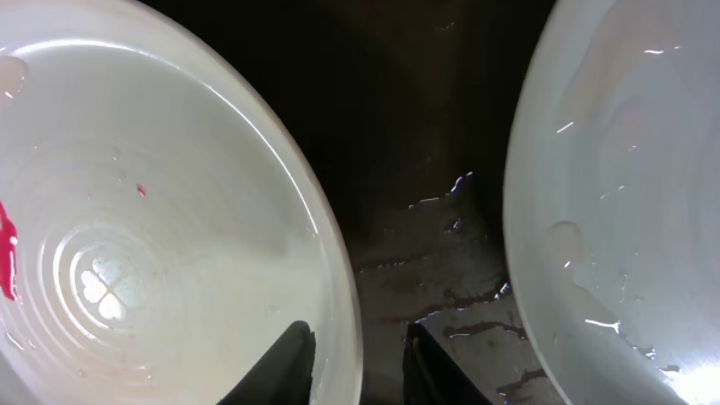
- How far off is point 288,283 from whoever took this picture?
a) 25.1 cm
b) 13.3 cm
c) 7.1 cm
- b) 13.3 cm
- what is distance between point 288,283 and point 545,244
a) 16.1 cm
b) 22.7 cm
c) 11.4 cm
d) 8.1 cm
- d) 8.1 cm
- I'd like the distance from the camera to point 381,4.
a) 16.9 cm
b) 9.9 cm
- b) 9.9 cm
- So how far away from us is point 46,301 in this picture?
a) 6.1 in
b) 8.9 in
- a) 6.1 in
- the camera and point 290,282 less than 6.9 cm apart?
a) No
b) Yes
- a) No
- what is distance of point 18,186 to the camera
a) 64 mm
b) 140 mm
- b) 140 mm
